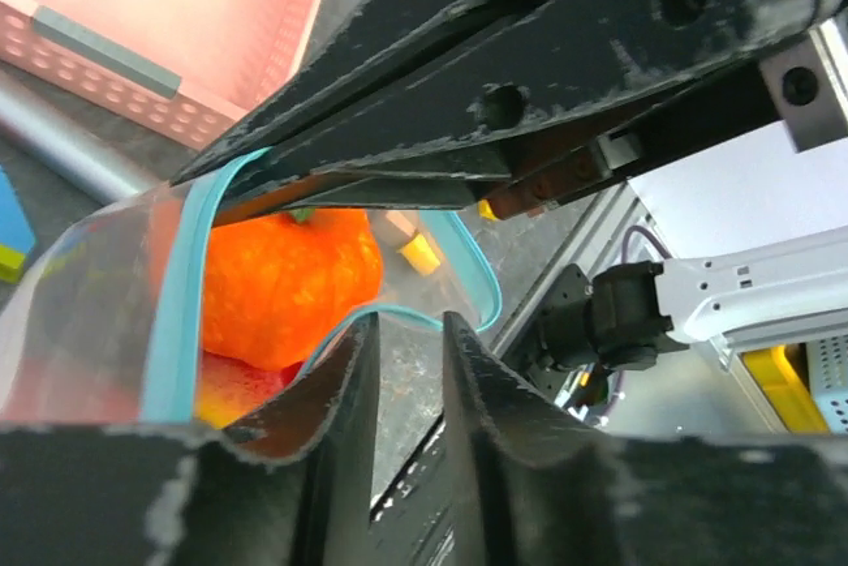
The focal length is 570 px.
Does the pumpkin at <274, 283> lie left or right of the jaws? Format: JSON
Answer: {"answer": "left"}
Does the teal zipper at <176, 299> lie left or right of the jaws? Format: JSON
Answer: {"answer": "left"}
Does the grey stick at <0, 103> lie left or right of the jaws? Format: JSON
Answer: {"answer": "left"}
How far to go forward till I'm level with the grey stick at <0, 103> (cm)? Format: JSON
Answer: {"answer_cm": 20.3}
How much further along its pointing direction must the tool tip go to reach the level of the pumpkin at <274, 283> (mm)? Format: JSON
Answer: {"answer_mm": 24}
